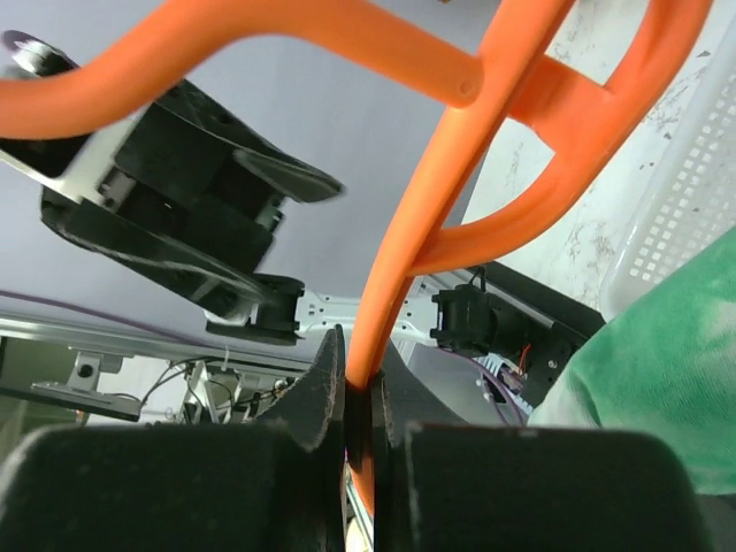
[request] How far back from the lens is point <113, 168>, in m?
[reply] Close to 0.244 m.
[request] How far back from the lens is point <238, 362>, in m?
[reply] Close to 0.840 m.
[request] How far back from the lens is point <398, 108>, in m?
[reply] Close to 0.814 m.
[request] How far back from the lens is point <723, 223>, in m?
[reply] Close to 0.407 m.
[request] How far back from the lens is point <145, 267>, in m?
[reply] Close to 0.250 m.
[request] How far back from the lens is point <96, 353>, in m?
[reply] Close to 0.743 m.
